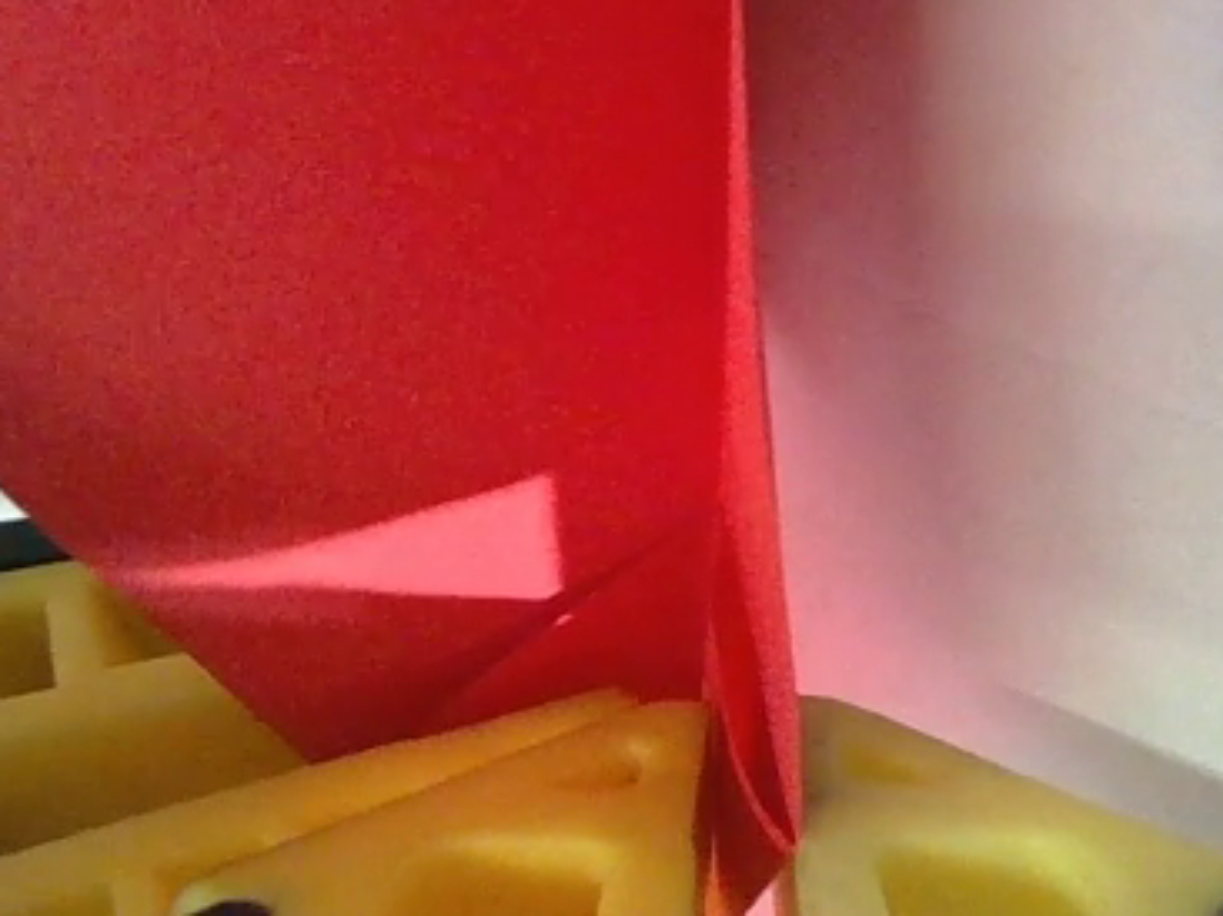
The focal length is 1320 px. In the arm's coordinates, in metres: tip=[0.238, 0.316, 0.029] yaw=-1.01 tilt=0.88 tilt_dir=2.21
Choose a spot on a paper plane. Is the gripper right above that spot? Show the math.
Paper plane: pixel (232, 28)
Going straight down, the gripper lands at: (928, 643)
Error right in the image ≈ -0.024 m
Error up in the image ≈ 0.052 m
Image right, in the arm's axes = (cos(yaw), sin(yaw)) = (cos(-1.01), sin(-1.01)) = (0.532, -0.847)
Image up, in the arm's axes = (-sin(yaw), cos(yaw)) = (0.847, 0.532)
Move = error right * image right + error up * image up = -0.024 * (0.532, -0.847) + 0.052 * (0.847, 0.532) = (0.031, 0.048) m
New position = tip + move = (0.238, 0.316) + (0.031, 0.048) = (0.269, 0.364) m
Length of the move = sqrt(0.031^2 + 0.048^2) = 0.057 m
Lined up (within 0.02 m)? 0.057 >= 0.02, so no
